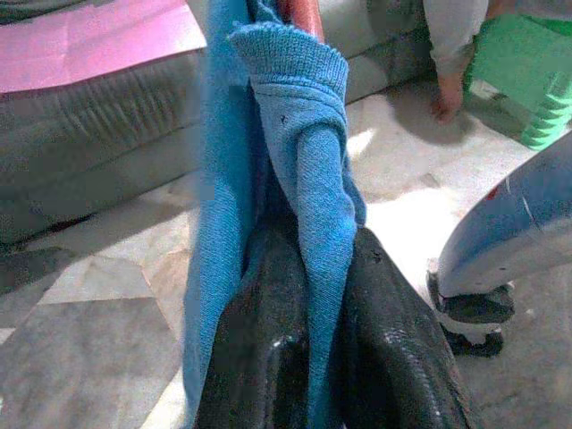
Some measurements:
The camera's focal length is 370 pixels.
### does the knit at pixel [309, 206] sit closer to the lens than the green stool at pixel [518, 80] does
Yes.

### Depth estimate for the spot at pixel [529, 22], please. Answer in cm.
86.9

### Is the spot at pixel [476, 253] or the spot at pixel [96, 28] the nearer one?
spot at pixel [476, 253]

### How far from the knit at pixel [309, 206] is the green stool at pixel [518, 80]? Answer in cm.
116.6

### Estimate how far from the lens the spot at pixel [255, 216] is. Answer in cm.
9.6

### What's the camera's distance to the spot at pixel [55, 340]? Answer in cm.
85.9

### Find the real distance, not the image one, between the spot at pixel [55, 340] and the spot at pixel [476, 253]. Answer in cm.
92.7

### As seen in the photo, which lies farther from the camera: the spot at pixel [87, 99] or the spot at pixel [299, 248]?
spot at pixel [87, 99]

